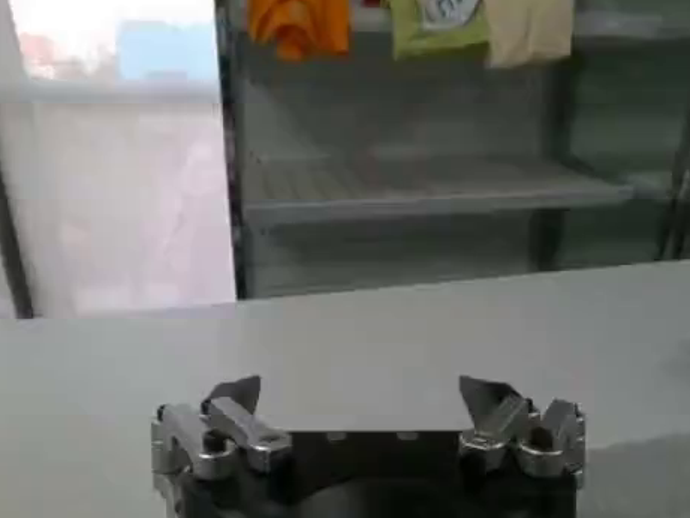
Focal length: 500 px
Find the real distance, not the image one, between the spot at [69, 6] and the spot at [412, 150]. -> Around 1.01 m.
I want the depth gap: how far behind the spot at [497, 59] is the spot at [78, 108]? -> Around 0.41 m.
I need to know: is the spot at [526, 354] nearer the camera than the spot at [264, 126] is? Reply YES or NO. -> YES.
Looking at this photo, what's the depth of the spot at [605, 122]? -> Around 1.43 m.
